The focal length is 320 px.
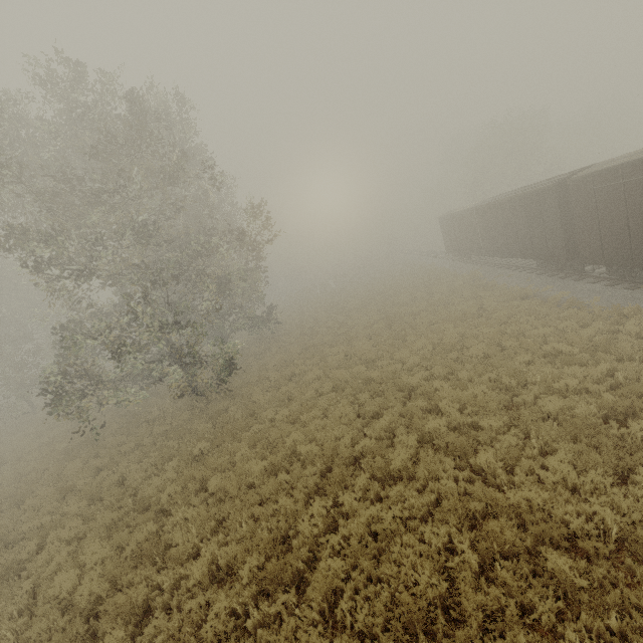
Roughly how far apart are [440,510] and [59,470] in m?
16.1

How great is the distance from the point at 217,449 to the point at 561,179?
60.0ft

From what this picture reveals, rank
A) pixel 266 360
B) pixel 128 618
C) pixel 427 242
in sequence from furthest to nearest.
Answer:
1. pixel 427 242
2. pixel 266 360
3. pixel 128 618

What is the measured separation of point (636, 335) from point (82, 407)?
20729mm

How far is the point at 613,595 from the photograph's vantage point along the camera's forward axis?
432cm

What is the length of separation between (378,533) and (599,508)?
3739 millimetres

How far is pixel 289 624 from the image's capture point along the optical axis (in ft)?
16.4

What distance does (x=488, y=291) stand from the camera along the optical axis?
1886 cm

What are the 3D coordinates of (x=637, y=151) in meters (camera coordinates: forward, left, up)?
(11.19, -11.00, 5.93)

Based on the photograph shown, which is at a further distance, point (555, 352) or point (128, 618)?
point (555, 352)

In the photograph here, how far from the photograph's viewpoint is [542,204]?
51.3ft

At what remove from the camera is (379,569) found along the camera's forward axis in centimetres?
558

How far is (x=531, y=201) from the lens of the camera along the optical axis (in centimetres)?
1634

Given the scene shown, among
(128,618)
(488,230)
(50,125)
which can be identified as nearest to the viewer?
(128,618)

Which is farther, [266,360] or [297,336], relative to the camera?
[297,336]

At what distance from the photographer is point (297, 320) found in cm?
3056

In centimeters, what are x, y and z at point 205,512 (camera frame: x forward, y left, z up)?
(822, 297, -489)

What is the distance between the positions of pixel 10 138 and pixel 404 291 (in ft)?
80.8

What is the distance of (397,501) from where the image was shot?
712 cm

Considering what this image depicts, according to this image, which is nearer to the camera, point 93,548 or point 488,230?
point 93,548

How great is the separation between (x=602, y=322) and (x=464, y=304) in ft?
24.1

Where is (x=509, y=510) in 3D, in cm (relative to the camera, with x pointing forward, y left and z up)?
(593, -347, -349)
